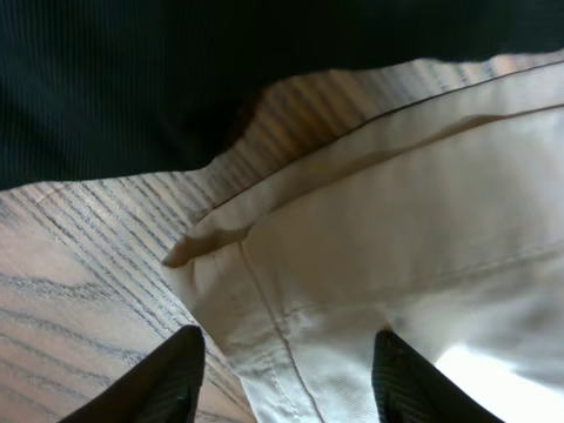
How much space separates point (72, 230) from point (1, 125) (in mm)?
29

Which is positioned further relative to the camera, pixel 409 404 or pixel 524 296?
pixel 524 296

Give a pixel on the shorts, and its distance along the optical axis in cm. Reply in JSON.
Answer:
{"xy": [443, 235], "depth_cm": 9.0}

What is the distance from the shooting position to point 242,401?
114mm

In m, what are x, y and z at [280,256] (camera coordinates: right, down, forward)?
(0.000, 0.011, 0.092)

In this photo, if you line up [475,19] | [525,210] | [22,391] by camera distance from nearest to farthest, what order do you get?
[475,19] < [525,210] < [22,391]

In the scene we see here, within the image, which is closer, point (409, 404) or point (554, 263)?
point (409, 404)

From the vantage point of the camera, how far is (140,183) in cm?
9.3

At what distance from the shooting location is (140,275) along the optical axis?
10.2 cm

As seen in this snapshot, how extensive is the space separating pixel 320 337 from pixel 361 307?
1.3 centimetres

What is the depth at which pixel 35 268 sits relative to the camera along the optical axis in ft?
0.336

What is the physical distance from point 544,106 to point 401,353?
0.062m

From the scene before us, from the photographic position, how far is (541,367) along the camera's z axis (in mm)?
100

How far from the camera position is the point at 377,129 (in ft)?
0.279

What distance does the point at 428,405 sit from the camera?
0.061 m

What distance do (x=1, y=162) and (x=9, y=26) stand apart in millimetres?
29

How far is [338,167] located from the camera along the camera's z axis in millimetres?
88

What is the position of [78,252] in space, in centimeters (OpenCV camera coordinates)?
(-5.3, 1.1, 10.0)

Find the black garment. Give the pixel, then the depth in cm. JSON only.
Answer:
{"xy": [91, 82], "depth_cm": 7.6}
